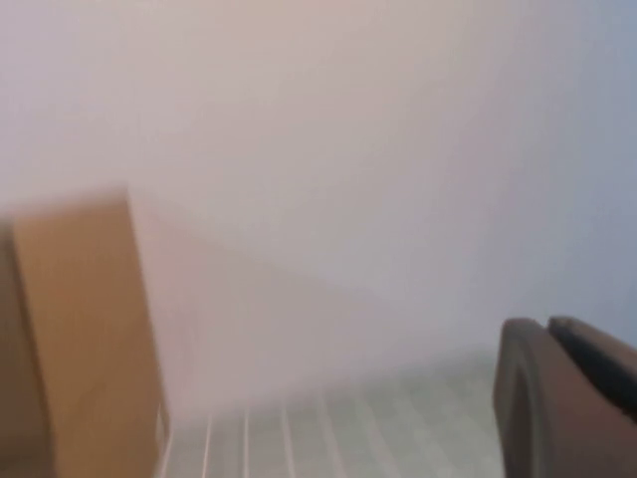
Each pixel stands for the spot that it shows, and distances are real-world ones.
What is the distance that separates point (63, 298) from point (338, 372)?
413 mm

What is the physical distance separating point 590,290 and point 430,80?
36.0 centimetres

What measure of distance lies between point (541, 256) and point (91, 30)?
2.003ft

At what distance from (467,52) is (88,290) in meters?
0.505

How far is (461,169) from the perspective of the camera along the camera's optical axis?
2.468 ft

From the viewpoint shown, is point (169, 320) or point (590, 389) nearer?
point (590, 389)

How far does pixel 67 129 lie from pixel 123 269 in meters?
0.172

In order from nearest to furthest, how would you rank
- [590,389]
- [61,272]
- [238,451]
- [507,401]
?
[590,389] → [507,401] → [61,272] → [238,451]

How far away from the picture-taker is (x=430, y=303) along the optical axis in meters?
0.787

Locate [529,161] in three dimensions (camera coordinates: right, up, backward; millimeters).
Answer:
(275, 106, -763)

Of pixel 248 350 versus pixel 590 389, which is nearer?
pixel 590 389

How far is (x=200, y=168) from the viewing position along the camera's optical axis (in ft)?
2.312

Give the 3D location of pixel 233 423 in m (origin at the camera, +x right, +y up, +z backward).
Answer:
(-0.094, -0.218, -0.737)

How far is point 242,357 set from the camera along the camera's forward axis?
30.28 inches

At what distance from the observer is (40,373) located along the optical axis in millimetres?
415

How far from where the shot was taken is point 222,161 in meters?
0.706

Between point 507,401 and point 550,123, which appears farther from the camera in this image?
point 550,123

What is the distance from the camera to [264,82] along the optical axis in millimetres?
692

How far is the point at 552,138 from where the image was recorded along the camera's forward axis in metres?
0.760

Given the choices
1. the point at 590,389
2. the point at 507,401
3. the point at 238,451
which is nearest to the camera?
the point at 590,389

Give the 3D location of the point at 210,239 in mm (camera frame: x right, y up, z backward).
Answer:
(-121, 8, -727)

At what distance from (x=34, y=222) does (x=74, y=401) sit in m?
0.140

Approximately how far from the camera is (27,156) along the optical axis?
0.673 metres
